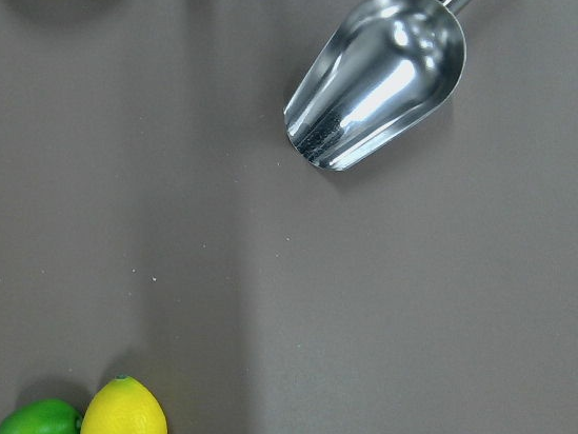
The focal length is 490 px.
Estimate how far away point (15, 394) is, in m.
0.422
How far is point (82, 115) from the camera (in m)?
0.428
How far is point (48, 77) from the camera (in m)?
0.434
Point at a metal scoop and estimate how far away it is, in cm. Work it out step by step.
Pixel: (390, 66)
Opposite edges: (362, 4), (458, 79)
Apparent size = √((458 − 362)² + (79 − 4)²) = 122 px
Real size ≈ 9.1 cm
Distance from the camera = focal length × real size ÷ apparent size = 490 × 9.1 ÷ 122 = 36.5 cm
